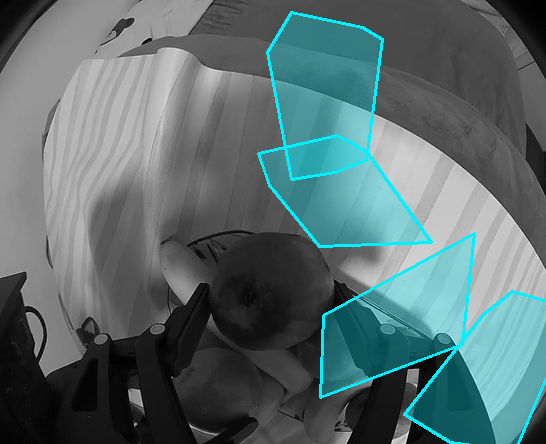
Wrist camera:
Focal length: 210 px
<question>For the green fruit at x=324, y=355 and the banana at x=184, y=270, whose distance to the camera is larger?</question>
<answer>That's the banana.</answer>
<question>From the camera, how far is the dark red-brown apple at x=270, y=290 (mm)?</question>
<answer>Close to 87 mm.</answer>
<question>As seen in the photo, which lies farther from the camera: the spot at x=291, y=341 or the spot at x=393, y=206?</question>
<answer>The spot at x=393, y=206 sits farther back.</answer>
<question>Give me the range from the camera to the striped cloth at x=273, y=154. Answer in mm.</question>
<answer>Estimated at 116 mm.</answer>
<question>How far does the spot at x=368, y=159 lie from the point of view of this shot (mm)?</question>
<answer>Close to 107 mm.</answer>
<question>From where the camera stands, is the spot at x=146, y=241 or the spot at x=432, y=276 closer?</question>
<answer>Going with the spot at x=432, y=276.</answer>
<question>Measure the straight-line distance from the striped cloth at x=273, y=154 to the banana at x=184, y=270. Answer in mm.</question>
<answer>I'd say 91 mm.</answer>
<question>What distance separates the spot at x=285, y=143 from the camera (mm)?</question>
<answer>About 112 mm.</answer>
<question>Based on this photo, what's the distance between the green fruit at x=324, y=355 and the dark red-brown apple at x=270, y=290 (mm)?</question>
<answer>About 61 mm apart.</answer>
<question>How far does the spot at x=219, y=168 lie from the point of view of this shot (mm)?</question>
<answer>Roughly 130 mm from the viewpoint.</answer>
